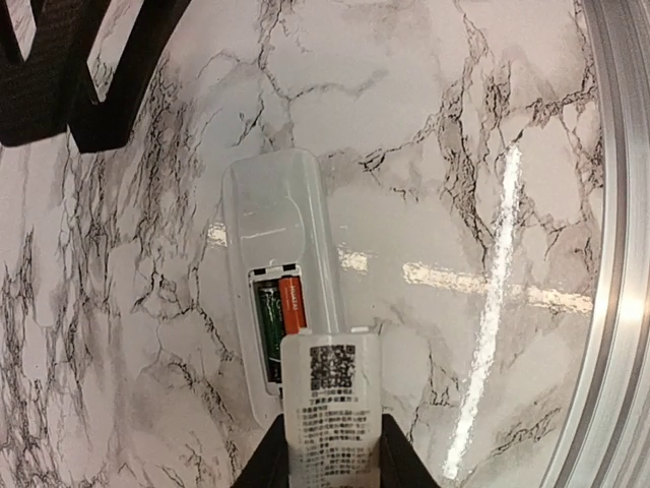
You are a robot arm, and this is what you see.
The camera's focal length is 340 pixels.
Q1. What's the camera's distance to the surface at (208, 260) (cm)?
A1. Approximately 17.4 cm.

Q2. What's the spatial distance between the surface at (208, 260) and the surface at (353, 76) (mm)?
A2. Approximately 126 mm.

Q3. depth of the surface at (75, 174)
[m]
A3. Looks like 0.197 m.

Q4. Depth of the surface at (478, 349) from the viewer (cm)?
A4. I'd say 15.0 cm.

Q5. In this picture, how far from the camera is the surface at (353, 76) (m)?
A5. Depth: 0.169 m.

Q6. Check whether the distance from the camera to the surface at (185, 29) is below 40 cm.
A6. yes

